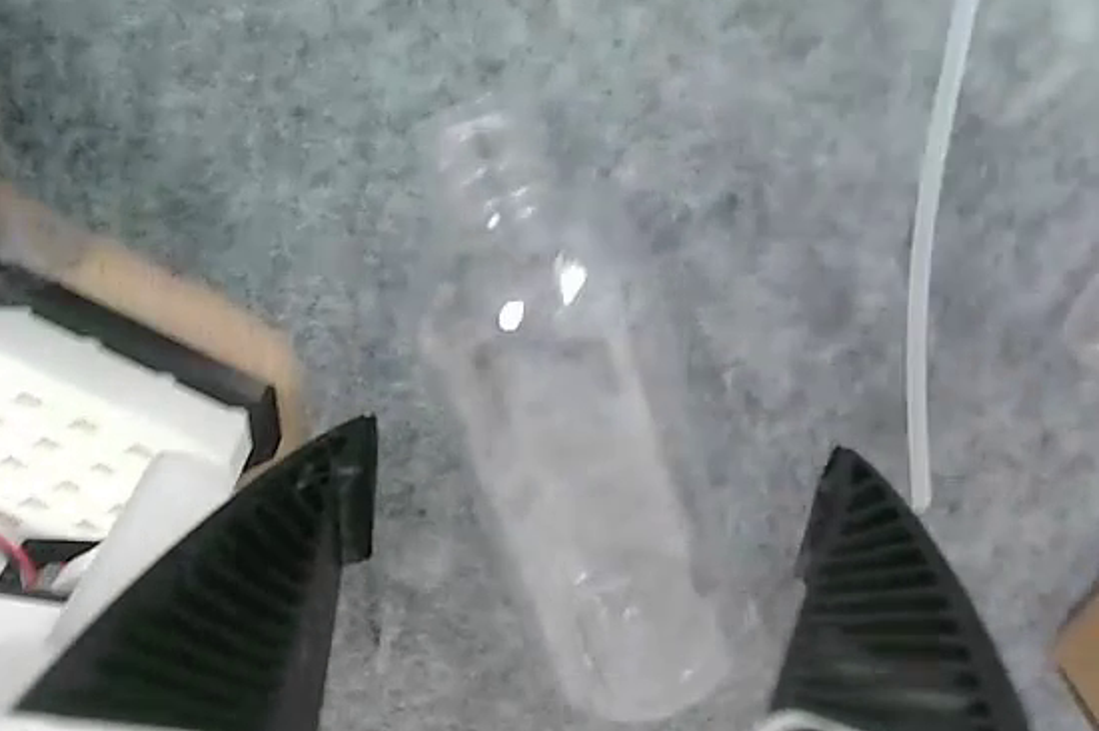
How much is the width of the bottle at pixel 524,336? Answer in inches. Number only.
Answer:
1.5
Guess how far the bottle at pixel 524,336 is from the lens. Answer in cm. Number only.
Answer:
17.6
